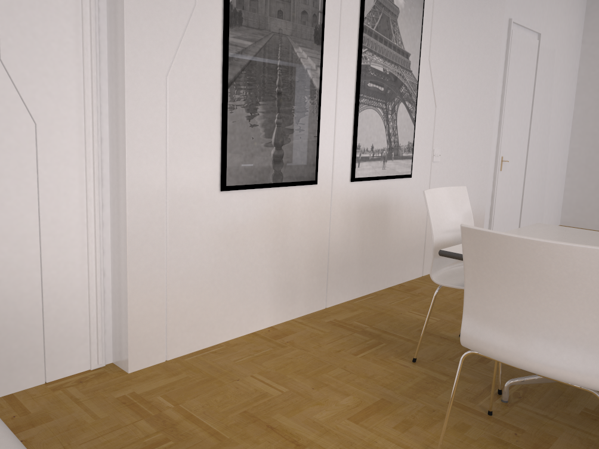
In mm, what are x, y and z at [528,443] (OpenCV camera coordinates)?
(931, 892, 2173)

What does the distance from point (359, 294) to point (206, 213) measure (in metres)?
1.60

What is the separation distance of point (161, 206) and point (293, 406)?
114 cm

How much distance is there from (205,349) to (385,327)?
116cm

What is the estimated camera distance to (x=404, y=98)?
3.99m

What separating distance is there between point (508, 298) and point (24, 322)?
6.69 feet

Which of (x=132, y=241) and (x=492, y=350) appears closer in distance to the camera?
(x=492, y=350)

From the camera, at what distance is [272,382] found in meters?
2.60

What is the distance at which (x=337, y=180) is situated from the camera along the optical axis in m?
3.58

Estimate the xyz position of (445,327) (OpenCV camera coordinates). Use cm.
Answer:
(94, 67, 343)

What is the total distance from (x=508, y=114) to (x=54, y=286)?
5.00m

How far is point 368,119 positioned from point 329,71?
0.51m

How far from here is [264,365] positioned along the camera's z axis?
9.13ft

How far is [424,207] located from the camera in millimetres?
4479

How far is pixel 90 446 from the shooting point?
203cm

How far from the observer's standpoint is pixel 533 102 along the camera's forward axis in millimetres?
6227

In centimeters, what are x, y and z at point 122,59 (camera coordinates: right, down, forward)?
(-80, -75, 237)

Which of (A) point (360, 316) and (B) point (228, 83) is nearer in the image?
(B) point (228, 83)

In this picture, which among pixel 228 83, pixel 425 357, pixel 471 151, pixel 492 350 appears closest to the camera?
pixel 492 350

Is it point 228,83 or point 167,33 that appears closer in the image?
point 167,33

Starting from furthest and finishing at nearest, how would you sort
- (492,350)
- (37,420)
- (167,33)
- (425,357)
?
1. (425,357)
2. (167,33)
3. (37,420)
4. (492,350)

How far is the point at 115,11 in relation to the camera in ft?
7.80

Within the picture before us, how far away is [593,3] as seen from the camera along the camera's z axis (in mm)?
7076
